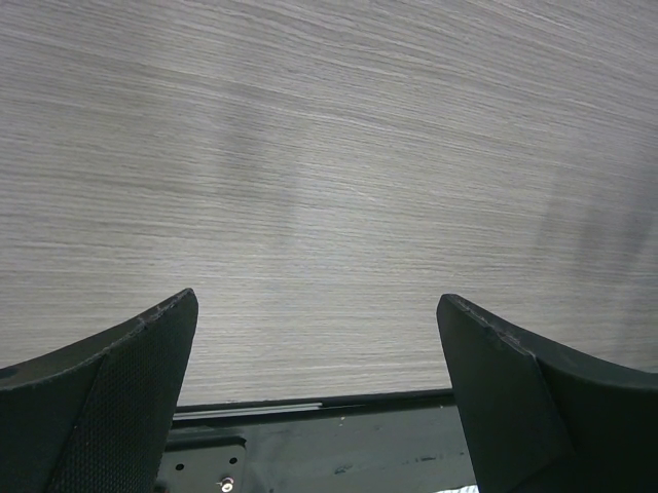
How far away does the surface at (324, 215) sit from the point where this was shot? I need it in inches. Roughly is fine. 12 in.
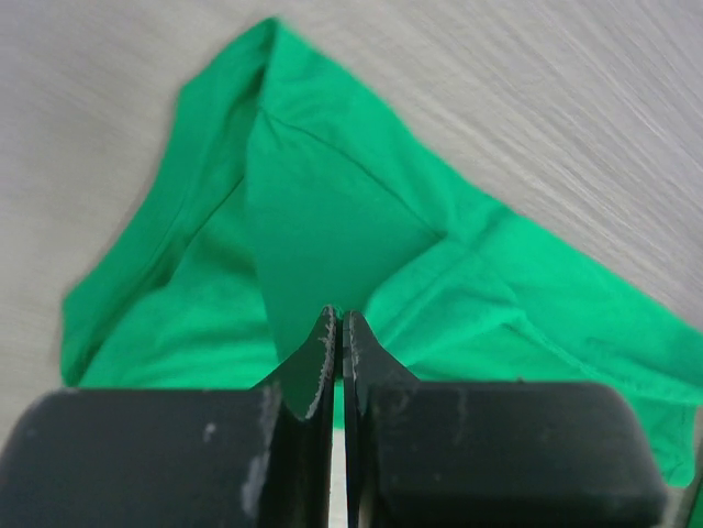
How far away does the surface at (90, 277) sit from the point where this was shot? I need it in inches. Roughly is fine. 9 in.
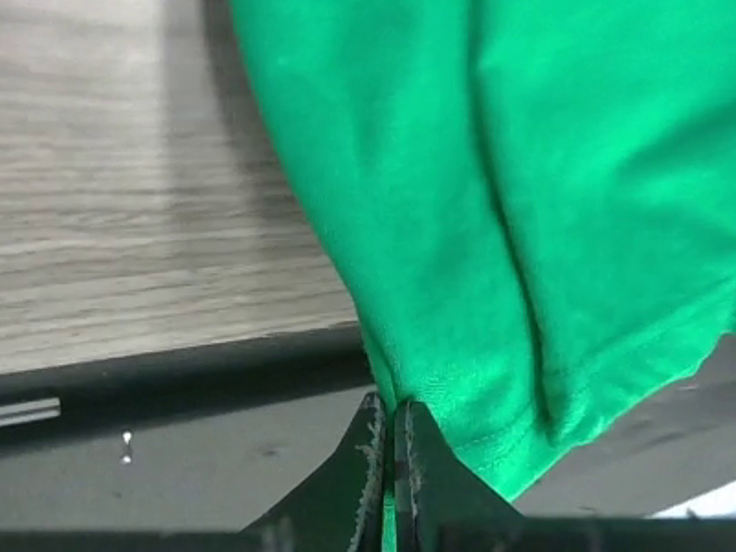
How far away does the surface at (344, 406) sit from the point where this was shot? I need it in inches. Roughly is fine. 8 in.
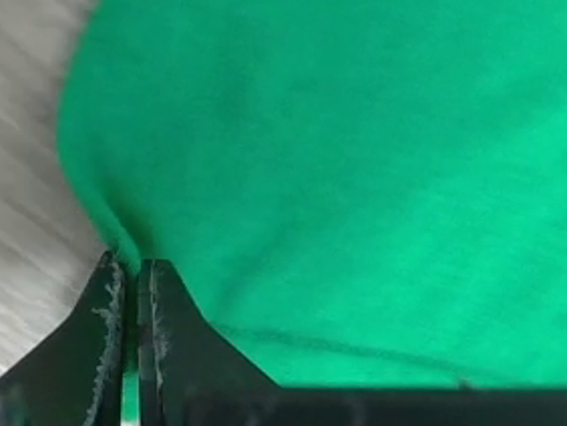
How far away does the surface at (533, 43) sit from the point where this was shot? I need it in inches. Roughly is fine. 6 in.
